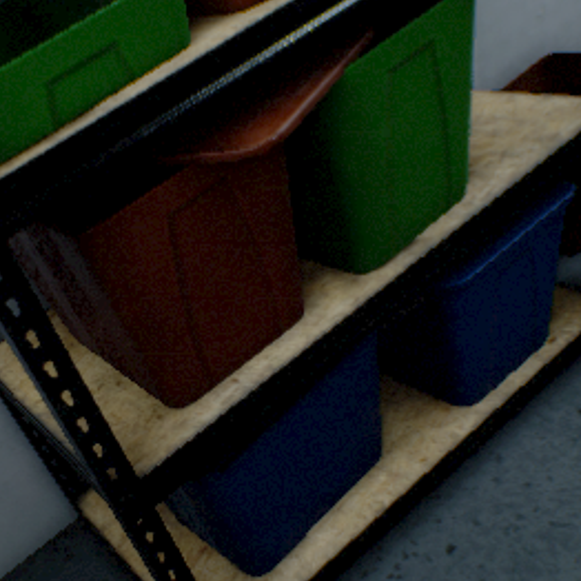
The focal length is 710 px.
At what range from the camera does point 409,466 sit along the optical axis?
1494 mm

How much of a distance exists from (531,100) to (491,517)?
840 millimetres

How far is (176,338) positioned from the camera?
1.01m

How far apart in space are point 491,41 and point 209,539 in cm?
162

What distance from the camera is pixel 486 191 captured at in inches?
53.9

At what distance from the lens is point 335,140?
108 cm

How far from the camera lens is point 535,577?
134 centimetres

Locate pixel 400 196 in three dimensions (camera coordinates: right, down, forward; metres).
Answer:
(0.16, -0.14, 1.23)

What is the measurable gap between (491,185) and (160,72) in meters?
0.72

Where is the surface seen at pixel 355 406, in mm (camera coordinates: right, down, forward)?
(114, 226, 1380)

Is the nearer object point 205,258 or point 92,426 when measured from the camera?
point 92,426

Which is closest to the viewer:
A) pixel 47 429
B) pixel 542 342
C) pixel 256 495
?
pixel 47 429

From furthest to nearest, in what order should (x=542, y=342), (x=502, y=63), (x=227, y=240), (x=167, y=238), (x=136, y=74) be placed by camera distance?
(x=502, y=63) > (x=542, y=342) > (x=227, y=240) > (x=167, y=238) > (x=136, y=74)

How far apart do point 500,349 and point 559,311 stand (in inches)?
11.2

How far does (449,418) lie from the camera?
1.58 m

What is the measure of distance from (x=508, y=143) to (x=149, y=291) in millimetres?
845

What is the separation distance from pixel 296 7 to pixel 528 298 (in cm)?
87

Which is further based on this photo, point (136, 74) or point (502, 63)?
point (502, 63)

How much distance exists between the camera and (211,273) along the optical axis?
102cm

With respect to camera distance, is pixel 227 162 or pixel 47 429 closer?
pixel 227 162

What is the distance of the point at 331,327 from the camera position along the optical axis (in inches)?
45.6

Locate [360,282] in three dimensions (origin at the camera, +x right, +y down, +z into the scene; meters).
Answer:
(0.11, -0.01, 1.24)

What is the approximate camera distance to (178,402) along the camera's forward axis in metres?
1.07
